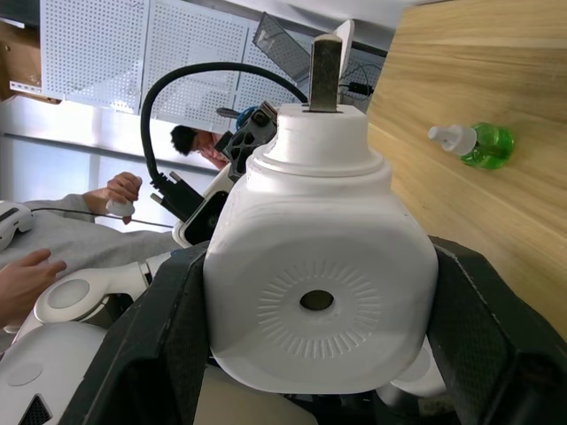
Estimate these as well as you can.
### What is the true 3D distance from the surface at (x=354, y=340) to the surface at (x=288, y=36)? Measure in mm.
I'd say 1105 millimetres.

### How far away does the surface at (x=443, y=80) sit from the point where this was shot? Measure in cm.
It's 45.1 centimetres away.

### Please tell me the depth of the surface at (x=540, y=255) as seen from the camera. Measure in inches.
That's 11.4 inches.

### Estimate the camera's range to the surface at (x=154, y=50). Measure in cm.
The surface at (x=154, y=50) sits about 138.6 centimetres away.

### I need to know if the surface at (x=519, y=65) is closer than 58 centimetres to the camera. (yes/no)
Yes

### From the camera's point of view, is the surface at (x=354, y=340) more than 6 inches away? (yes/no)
No

